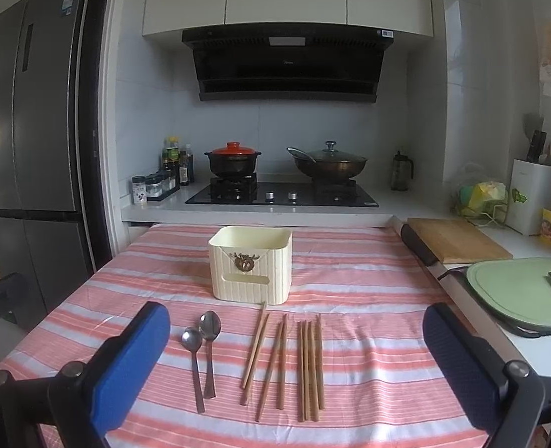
[request] Taking depth into account, what's the distance between pixel (461, 394) and pixel (295, 381)? Use a full sentence.
[reply] Taking depth into account, pixel (461, 394) and pixel (295, 381) are 387 mm apart.
[request] Taking depth into account, what's the distance between pixel (122, 246) and pixel (114, 411)? Use a full sentence.
[reply] Taking depth into account, pixel (122, 246) and pixel (114, 411) are 1177 mm apart.
[request] Taking depth into account, what's the distance between pixel (174, 22) and pixel (389, 8)? Use a full sentence.
[reply] Taking depth into account, pixel (174, 22) and pixel (389, 8) are 901 mm apart.
[request] From the camera, how far is pixel (114, 411)? Use a full sentence.
[reply] Measured from the camera, pixel (114, 411) is 69 mm away.
[request] What's the z-distance of pixel (389, 8) from the camera? Use a full sentence.
[reply] The camera is separated from pixel (389, 8) by 971 mm.
